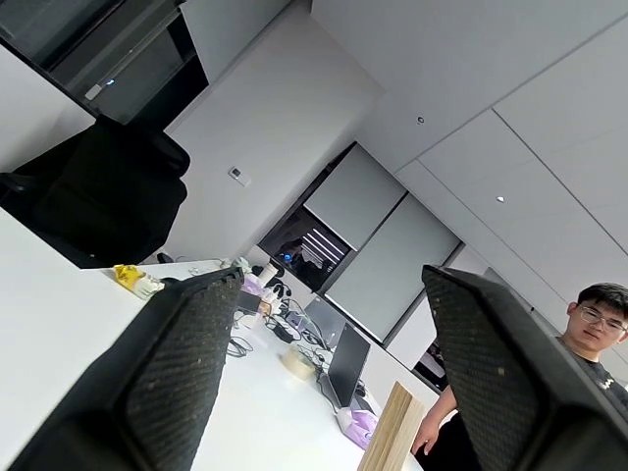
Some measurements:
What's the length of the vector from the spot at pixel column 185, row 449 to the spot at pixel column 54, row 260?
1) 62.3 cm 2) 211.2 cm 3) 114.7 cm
1)
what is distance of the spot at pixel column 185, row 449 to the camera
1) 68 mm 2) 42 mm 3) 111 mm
1)
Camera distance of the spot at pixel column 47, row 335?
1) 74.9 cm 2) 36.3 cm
2)
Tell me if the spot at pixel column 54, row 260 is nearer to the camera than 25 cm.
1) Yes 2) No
2)
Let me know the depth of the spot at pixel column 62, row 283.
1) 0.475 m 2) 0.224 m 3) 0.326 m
1)
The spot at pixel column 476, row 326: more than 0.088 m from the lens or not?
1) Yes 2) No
2)
